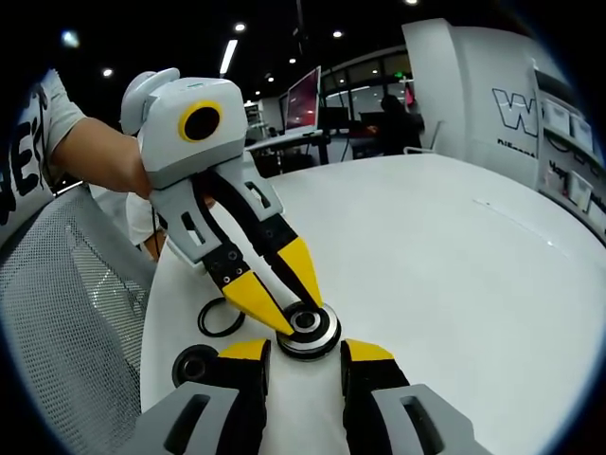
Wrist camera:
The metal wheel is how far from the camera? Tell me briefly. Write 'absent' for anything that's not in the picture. Around 11.5 cm.
